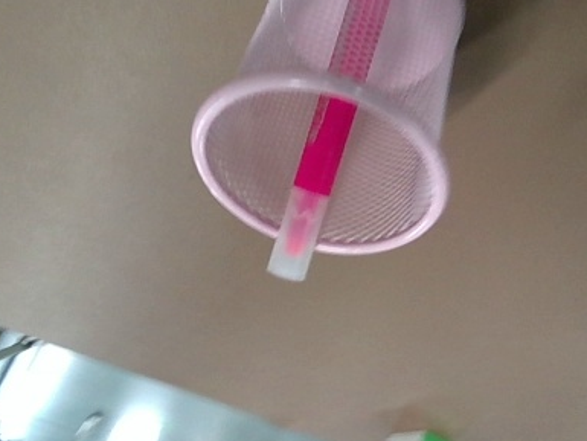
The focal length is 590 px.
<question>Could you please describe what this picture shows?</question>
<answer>A pink mesh cup lies on its side on a brown surface with a pink marker inside it, while a shiny metallic object is partly visible at the lower left.</answer>
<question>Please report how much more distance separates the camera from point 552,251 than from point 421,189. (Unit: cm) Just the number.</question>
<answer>13.2</answer>
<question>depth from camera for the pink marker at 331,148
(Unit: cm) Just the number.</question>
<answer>22.4</answer>
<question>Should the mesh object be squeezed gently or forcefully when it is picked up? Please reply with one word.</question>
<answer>Gently</answer>
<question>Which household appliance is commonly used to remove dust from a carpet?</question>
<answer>A vacuum cleaner.</answer>
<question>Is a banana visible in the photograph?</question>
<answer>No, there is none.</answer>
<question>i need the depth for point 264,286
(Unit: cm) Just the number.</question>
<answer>47.6</answer>
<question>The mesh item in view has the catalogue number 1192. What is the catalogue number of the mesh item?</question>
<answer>The catalogue number of the mesh item is 1192.</answer>
